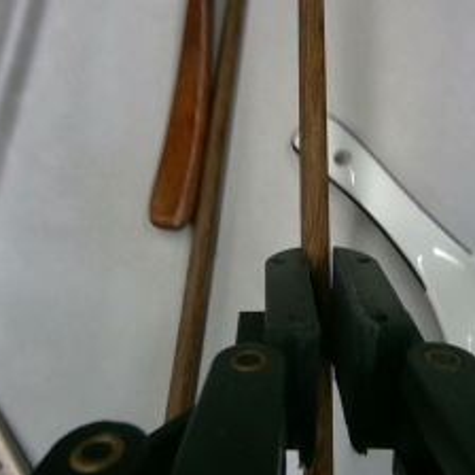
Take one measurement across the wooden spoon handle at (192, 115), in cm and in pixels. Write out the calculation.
Actual size ≈ 1.3 cm
Edge pixels: (171, 111), (207, 118)
Size in the image = sqrt((207 - 171)^2 + (118 - 111)^2) = 37 px
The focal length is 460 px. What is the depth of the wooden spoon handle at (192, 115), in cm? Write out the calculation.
Distance from the camera = focal length * actual size / size in the image = 460 * 1.3 / 37 = 16.2 cm
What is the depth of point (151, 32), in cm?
16.9
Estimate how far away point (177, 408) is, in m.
0.153
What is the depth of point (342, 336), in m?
0.087
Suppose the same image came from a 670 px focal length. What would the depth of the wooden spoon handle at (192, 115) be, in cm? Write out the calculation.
Distance from the camera = focal length * actual size / size in the image = 670 * 1.3 / 37 = 23.5 cm
